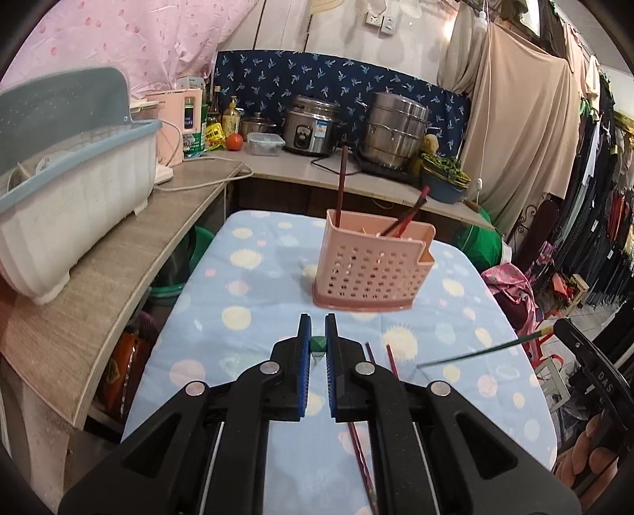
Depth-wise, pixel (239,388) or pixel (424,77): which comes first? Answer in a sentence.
It looks like pixel (239,388) is nearer.
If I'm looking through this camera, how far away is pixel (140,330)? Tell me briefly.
Looks like 0.463 m.
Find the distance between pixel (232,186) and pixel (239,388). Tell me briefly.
0.914 m
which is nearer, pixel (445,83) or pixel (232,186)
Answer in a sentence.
That would be pixel (232,186).
